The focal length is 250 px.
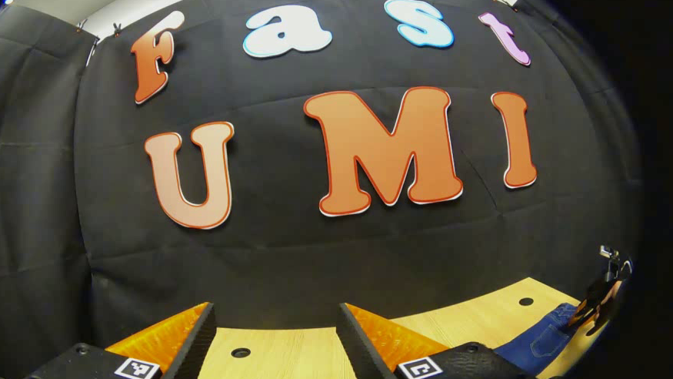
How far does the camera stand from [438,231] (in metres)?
0.606

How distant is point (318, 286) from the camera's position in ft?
2.018

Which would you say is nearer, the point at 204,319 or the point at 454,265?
the point at 204,319

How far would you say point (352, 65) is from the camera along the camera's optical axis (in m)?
0.546

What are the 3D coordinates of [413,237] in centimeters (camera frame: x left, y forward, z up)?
(-20.4, 60.7, -13.5)

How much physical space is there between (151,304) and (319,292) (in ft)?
1.852

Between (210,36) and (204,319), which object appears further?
(210,36)

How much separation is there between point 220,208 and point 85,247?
0.540 meters

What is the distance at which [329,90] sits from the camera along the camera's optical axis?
54.8 centimetres

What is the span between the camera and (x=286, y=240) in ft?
1.923

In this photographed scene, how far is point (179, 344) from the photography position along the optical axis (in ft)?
0.237

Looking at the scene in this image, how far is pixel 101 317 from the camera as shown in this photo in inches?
16.88

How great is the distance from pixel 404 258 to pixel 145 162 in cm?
78.6

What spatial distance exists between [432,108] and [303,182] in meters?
0.389

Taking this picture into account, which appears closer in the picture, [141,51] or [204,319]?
[204,319]

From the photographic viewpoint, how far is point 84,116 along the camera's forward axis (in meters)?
0.453

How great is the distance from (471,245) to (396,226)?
256 mm

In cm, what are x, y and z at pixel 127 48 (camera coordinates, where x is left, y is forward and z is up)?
(66.8, 48.4, 59.8)

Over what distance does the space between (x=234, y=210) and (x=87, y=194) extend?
52.3cm

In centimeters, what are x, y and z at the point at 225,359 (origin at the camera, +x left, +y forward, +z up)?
(27.7, 48.8, -55.1)

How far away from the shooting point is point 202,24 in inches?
19.96
